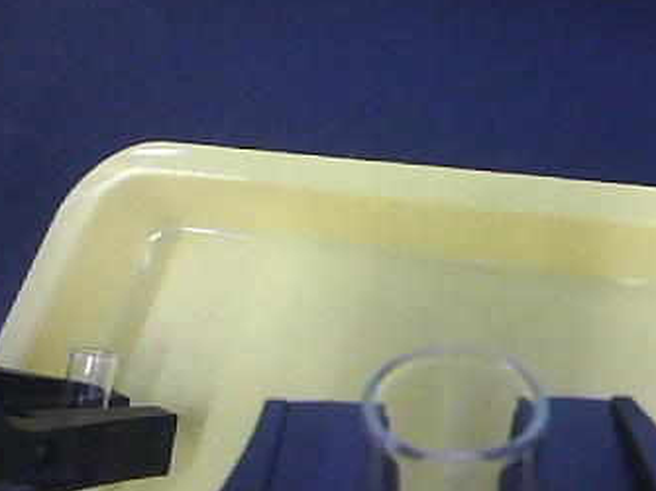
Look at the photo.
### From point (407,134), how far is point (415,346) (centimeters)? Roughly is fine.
approx. 9 cm

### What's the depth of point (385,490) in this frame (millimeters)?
approx. 98 mm

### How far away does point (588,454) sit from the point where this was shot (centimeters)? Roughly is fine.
approx. 10 cm

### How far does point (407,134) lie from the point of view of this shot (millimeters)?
approx. 386 mm

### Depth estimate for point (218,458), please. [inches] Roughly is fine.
approx. 14 in

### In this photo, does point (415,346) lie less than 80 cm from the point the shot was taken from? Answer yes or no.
yes

